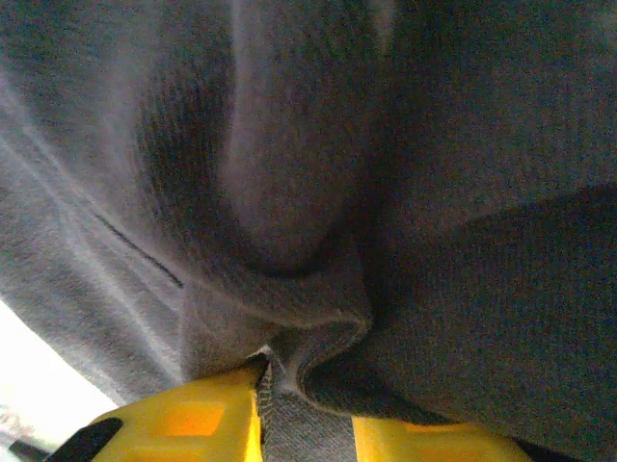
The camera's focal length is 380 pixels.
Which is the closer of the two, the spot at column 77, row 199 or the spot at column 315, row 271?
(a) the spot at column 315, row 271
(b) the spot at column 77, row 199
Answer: a
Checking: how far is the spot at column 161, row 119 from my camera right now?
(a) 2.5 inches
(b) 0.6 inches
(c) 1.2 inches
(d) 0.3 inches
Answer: a
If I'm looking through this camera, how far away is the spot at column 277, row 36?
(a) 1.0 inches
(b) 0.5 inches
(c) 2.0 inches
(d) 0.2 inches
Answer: c
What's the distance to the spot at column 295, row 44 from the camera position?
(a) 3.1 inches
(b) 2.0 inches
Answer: b
